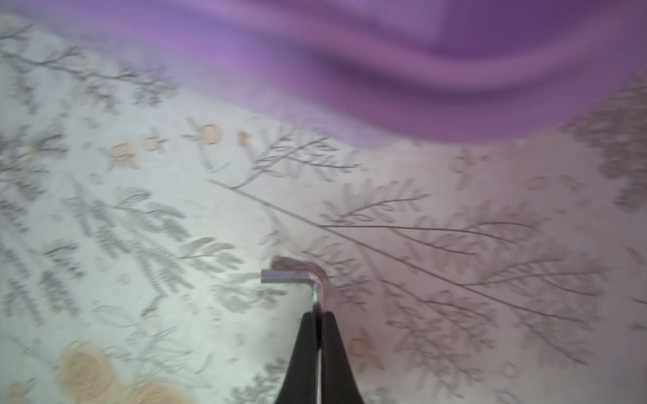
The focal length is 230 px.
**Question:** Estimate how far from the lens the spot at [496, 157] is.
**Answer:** 9.3 centimetres

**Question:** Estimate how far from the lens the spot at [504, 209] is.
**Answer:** 9.4 centimetres

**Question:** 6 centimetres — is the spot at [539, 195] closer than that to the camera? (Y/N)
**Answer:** N

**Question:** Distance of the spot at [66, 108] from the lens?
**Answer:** 10.2 centimetres

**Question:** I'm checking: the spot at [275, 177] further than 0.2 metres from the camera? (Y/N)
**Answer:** N

